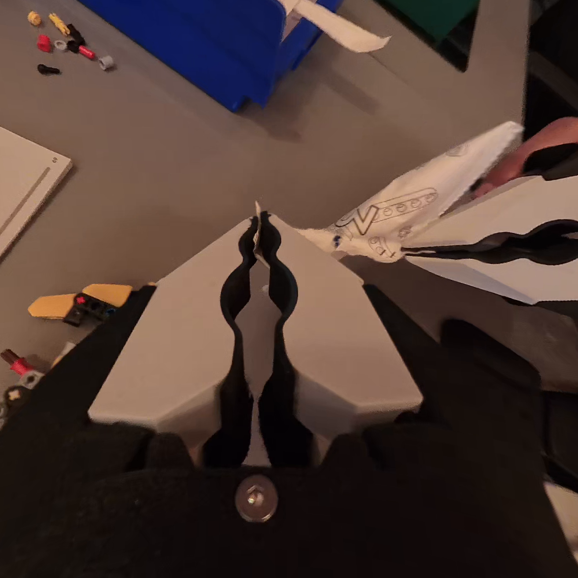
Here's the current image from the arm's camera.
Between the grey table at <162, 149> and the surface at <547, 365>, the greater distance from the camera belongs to the surface at <547, 365>.
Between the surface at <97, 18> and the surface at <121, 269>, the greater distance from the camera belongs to the surface at <97, 18>.
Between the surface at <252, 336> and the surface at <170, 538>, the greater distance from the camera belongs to the surface at <252, 336>.
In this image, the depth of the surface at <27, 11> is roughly 0.22 metres.
